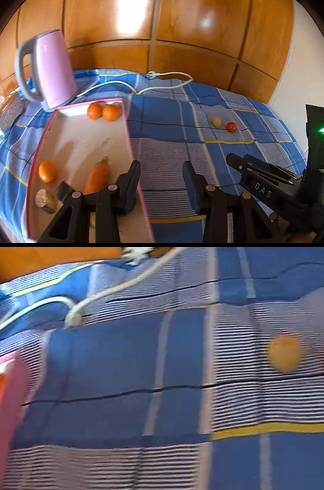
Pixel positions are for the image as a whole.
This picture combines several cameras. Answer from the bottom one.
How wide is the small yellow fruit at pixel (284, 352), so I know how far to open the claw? about 2.6 cm
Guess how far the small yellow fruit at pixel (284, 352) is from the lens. about 23.2 cm
